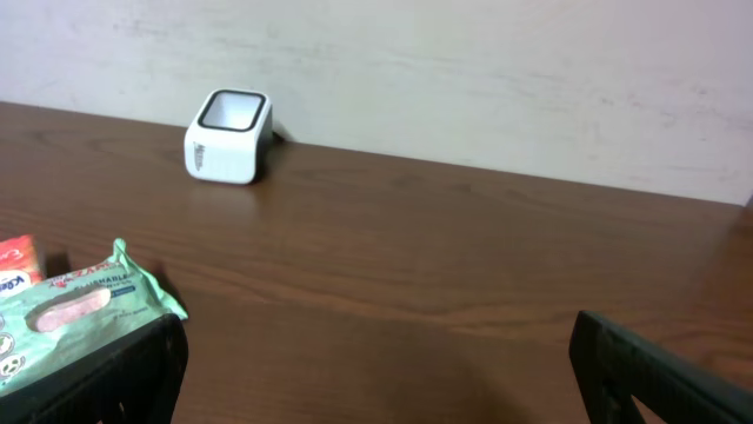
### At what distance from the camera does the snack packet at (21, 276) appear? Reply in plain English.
It's about 272 mm away.

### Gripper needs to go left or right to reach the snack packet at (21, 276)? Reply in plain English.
That's left.

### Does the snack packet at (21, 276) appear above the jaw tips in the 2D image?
Yes.

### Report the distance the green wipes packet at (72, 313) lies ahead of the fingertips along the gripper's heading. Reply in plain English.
Around 123 mm forward.

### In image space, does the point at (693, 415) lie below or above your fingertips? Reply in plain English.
In the 2D image, the point at (693, 415) is below the fingertips.

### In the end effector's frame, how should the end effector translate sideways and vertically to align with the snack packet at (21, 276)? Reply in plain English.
Aligning the claw with the snack packet at (21, 276) in the end effector's frame takes 253 mm to the left and 85 mm down.

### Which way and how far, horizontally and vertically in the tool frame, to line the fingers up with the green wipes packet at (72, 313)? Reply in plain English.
It's 197 mm to the left and 93 mm down in the gripper's frame.

